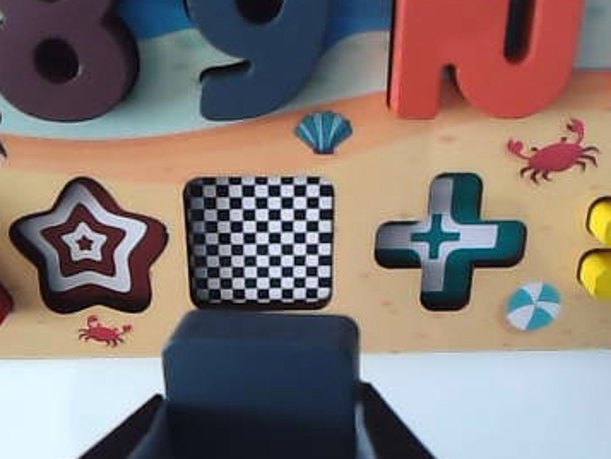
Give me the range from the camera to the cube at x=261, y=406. I'd say 127 millimeters.
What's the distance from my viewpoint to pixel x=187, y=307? It's about 187 millimeters away.
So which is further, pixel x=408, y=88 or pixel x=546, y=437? It would be pixel x=546, y=437.
